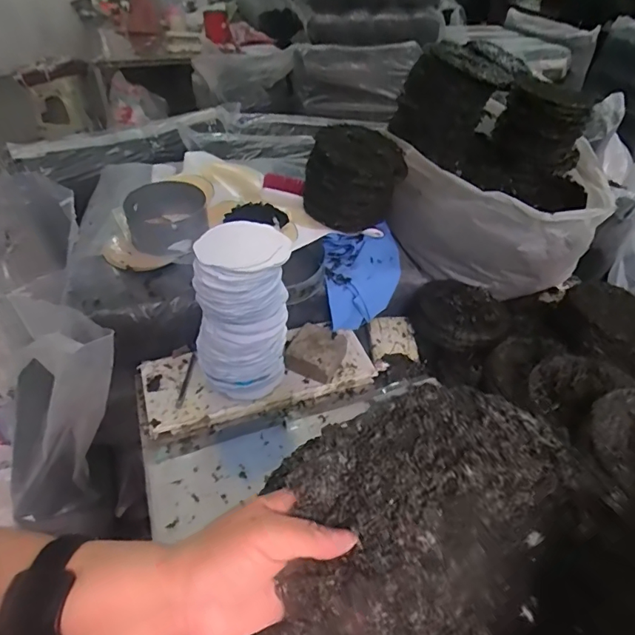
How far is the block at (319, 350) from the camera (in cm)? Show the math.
Edges: (290, 340), (341, 364)
True span ≈ 11.3 cm
Span in pixels = √((341 - 290)² + (364 - 340)²) = 56 px
Focal length ≈ 460 px
Depth = focal length · true span / span in pixels = 460 · 11.3 / 56 = 92.8 cm
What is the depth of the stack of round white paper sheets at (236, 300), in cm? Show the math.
Edges: (243, 221), (237, 400)
True span ≈ 31.3 cm
Span in pixels = √((243 - 237)² + (400 - 221)²) = 179 px
Depth = focal length · true span / span in pixels = 460 · 31.3 / 179 = 80.4 cm
